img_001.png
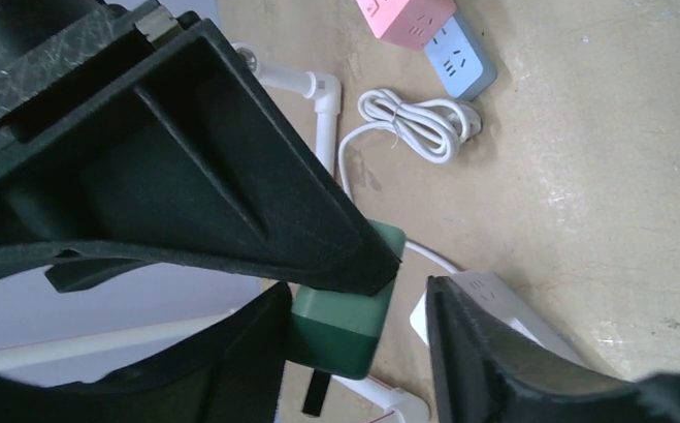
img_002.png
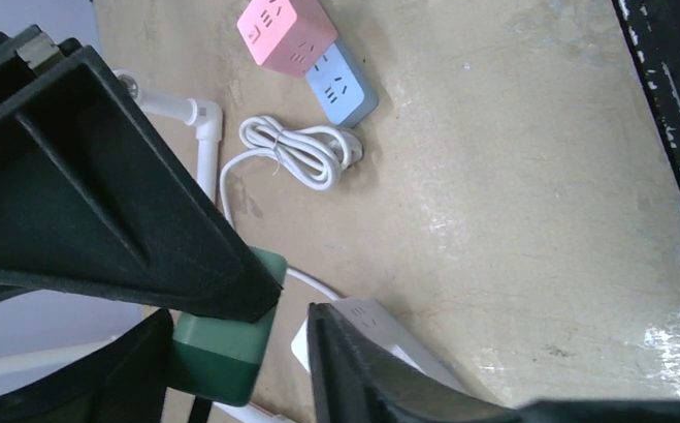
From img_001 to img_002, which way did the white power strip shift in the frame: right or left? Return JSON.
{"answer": "left"}
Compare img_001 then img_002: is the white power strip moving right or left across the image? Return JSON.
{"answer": "left"}
